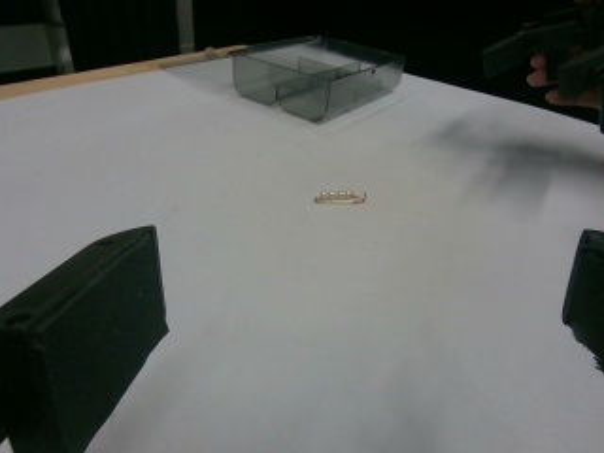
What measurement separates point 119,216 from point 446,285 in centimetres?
20.0

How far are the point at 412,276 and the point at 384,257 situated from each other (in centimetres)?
2.1

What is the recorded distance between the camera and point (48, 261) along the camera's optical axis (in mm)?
219

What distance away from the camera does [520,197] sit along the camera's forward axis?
324 millimetres

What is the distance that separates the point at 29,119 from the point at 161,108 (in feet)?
0.356

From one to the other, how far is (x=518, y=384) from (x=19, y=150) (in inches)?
14.16

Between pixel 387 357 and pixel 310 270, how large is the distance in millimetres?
67

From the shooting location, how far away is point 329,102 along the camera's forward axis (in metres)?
0.405

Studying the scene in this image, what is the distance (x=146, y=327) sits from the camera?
3.17 inches

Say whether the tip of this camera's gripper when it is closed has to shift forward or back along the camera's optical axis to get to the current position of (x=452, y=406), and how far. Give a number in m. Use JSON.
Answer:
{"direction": "forward", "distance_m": 0.054}

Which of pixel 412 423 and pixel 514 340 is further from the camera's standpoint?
pixel 514 340

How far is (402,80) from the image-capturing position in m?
0.582

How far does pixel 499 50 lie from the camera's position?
1.155 ft

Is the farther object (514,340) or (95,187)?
(95,187)

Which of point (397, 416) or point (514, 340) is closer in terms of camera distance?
point (397, 416)

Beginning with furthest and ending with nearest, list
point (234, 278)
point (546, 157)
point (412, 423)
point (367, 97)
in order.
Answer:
point (367, 97), point (546, 157), point (234, 278), point (412, 423)

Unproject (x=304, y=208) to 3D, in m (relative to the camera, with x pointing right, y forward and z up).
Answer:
(0.002, 0.283, 0.012)

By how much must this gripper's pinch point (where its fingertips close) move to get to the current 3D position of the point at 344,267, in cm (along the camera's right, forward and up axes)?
(0.9, 12.3, -1.6)

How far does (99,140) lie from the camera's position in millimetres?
339

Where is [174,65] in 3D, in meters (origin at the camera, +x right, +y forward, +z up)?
(-0.161, 0.529, 0.205)

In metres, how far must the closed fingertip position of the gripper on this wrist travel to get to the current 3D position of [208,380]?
0.096

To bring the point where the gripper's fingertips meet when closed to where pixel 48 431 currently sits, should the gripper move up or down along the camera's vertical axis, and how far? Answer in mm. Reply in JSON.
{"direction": "down", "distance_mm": 22}

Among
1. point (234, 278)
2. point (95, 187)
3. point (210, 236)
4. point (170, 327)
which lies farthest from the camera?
point (95, 187)

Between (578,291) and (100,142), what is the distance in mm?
346

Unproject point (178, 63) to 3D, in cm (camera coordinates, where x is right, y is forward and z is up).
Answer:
(-15.9, 53.6, 21.1)

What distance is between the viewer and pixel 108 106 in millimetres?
399

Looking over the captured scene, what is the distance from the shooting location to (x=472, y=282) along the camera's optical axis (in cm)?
23.4
